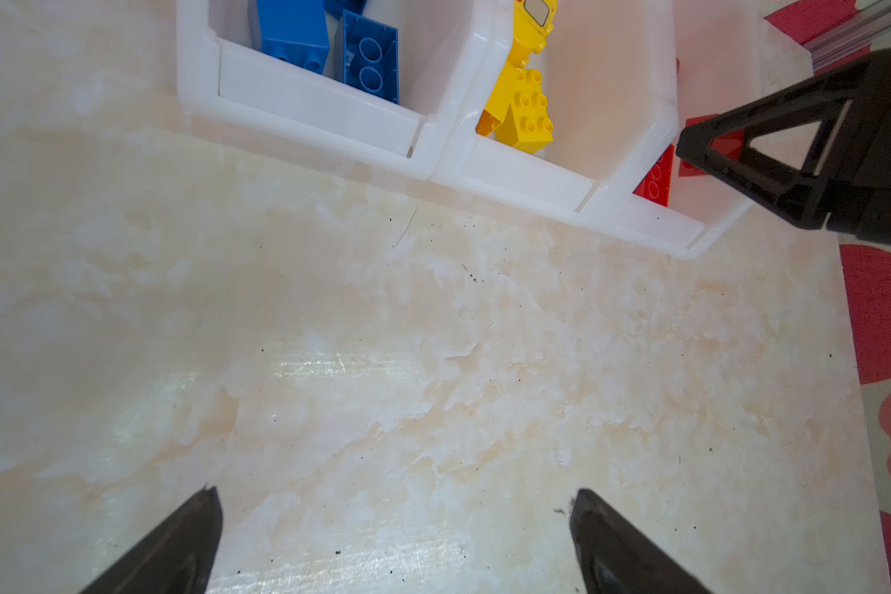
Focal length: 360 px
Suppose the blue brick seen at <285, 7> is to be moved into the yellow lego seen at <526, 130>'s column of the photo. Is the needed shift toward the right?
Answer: yes
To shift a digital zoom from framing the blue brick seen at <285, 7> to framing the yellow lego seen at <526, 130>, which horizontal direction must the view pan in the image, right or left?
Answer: right
